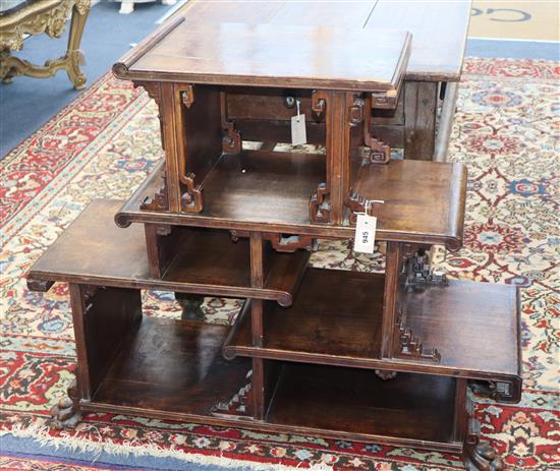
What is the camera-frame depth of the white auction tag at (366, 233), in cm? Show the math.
Edge pixels: (367, 214), (363, 253)
Physical span parallel to the image plane ~ 9.9 cm
Span in the image = sqrt((367 - 363)**2 + (253 - 214)**2) = 39 px
Focal length ~ 960 px
Depth = focal length * physical span / span in the image = 960 * 9.9 / 39 = 243.7 cm
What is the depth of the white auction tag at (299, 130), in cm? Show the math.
Edge pixels: (297, 114), (299, 145)
Physical span parallel to the image plane ~ 9.3 cm
Span in the image = sqrt((299 - 297)**2 + (145 - 114)**2) = 31 px
Depth = focal length * physical span / span in the image = 960 * 9.3 / 31 = 288.0 cm
